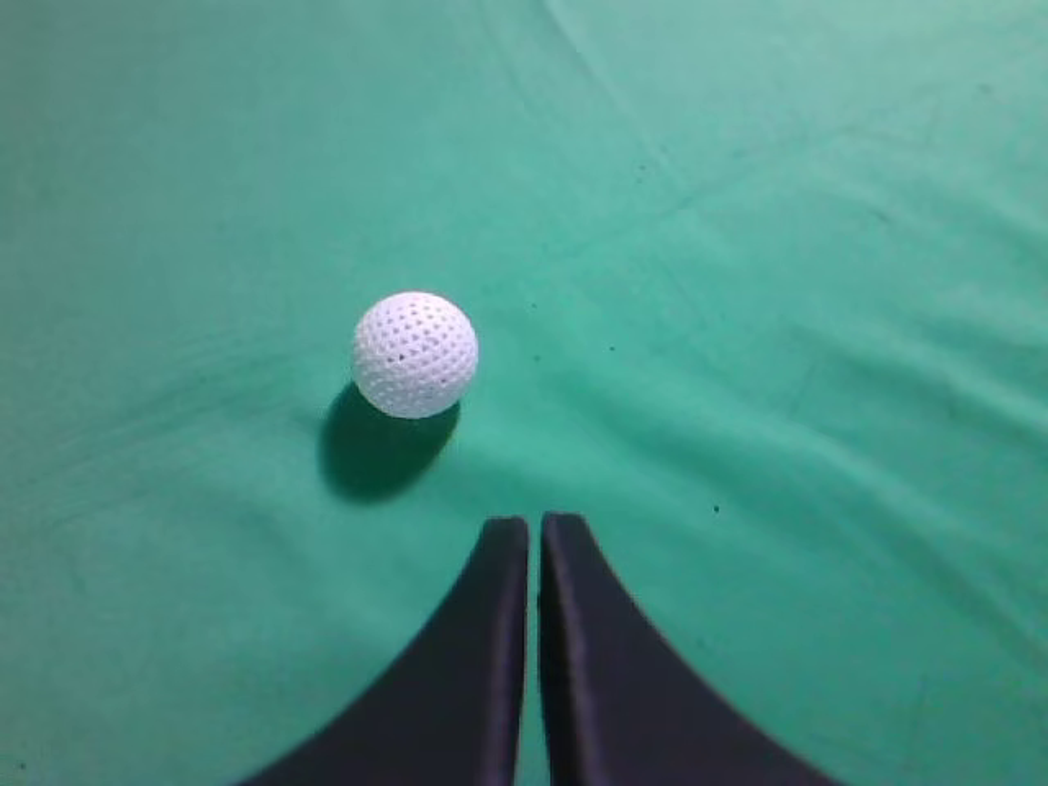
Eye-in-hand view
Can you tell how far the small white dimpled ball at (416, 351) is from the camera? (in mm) 236 millimetres
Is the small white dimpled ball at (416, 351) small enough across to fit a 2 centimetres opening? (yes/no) No
